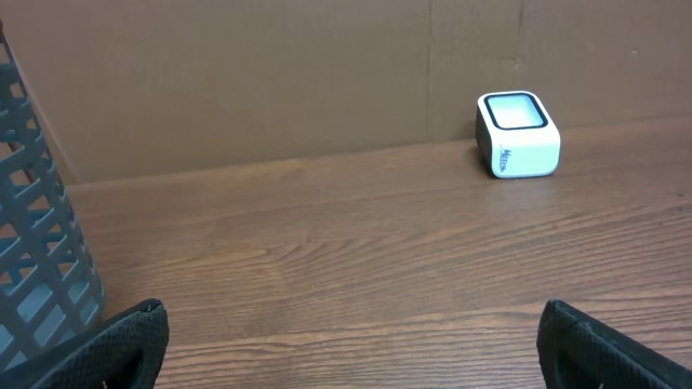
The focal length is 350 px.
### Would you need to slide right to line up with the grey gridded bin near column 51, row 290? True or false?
false

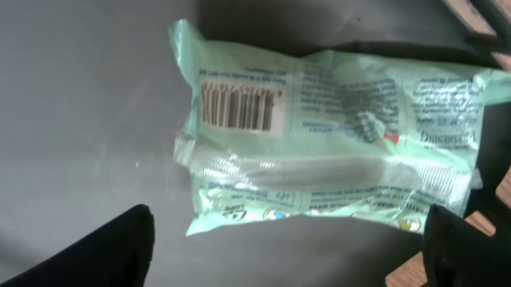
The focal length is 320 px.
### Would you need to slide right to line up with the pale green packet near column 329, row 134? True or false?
true

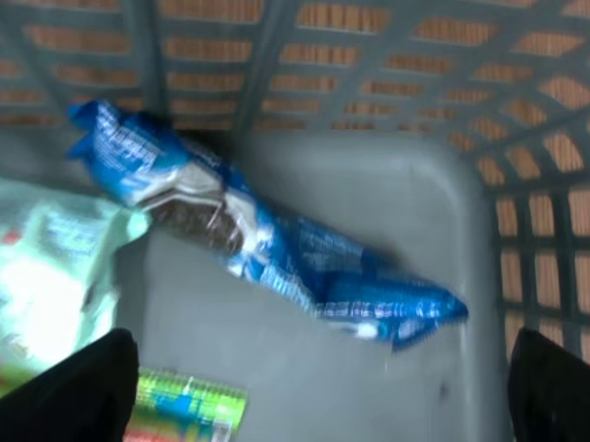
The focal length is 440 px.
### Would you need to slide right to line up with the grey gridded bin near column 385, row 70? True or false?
true

